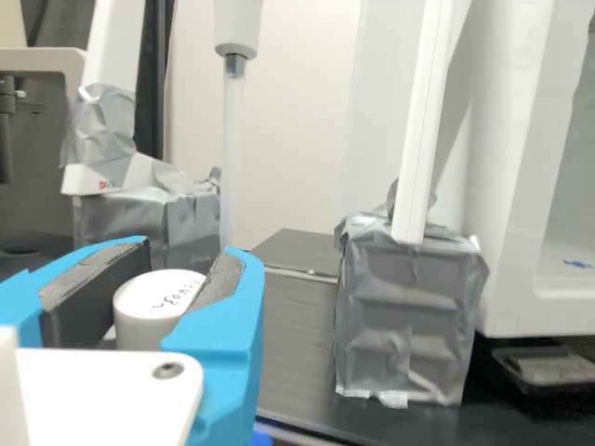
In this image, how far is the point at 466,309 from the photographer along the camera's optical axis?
267 mm

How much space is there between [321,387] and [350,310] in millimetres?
62

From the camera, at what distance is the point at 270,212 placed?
1.104 meters

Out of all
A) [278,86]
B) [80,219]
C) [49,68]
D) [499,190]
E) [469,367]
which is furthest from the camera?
[278,86]

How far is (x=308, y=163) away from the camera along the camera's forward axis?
1.051 meters

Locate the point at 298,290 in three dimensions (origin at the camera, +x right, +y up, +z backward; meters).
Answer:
(-0.003, -0.078, -0.463)

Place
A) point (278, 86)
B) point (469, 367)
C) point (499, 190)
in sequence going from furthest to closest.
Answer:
point (278, 86) → point (469, 367) → point (499, 190)

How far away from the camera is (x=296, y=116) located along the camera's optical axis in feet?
3.405

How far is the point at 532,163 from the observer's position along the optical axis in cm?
27.5

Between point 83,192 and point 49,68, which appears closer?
point 83,192

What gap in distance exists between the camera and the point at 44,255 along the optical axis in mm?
443

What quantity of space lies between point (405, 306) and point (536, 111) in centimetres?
15.4

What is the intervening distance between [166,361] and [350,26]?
3.381 ft

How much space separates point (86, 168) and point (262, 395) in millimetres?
224

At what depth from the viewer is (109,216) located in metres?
0.341

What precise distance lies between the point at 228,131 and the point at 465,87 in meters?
0.189

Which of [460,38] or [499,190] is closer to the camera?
[499,190]

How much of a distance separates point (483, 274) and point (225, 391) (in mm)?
232

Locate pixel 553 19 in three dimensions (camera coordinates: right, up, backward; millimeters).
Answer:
(158, 128, -257)

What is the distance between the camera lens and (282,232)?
741 millimetres

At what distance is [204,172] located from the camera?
115.6 cm

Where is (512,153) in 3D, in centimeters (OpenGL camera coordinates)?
(14.3, 4.7, -27.7)
